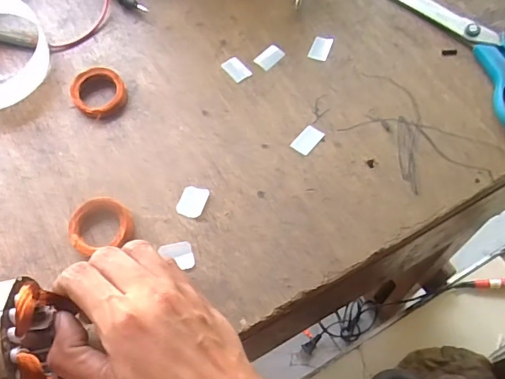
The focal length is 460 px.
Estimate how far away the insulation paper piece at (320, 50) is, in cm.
39.8
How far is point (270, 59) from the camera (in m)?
0.395
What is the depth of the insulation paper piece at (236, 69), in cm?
39.3
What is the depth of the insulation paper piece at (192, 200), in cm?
34.8
